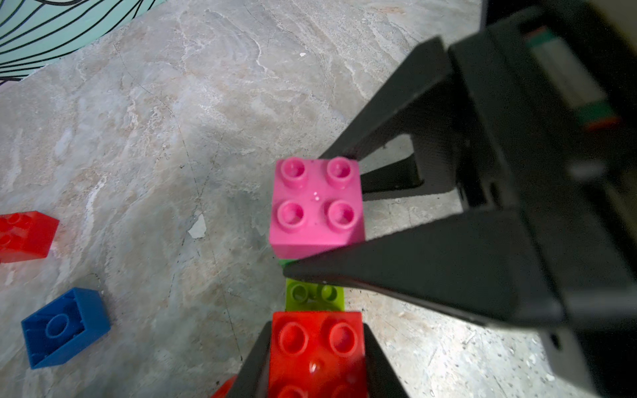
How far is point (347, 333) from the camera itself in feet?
0.258

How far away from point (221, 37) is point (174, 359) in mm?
353

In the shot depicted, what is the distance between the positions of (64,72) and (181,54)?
0.140 meters

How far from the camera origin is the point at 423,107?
0.074m

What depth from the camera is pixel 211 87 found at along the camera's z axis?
0.268 meters

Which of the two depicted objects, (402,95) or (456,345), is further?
(456,345)

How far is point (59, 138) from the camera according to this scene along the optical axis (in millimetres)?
233

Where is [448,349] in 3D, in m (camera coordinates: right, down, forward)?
(0.095, 0.098, 0.158)

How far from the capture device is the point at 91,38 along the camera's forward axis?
31.4 centimetres

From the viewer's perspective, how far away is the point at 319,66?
28.5 centimetres

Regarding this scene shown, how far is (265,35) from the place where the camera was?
0.312 metres

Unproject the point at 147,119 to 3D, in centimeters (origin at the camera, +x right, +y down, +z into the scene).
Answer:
(-18.4, -8.6, 24.6)

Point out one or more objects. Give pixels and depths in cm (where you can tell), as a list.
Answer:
- lime brick (314, 295)
- red lego brick (316, 354): 7.6 cm
- pink brick (316, 207): 8.0 cm

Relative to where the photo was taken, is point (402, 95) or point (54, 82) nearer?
point (402, 95)

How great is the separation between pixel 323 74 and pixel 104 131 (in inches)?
9.92

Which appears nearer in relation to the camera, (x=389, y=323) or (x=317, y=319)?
(x=317, y=319)

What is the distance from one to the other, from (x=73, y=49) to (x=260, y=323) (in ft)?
1.409

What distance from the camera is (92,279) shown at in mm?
175
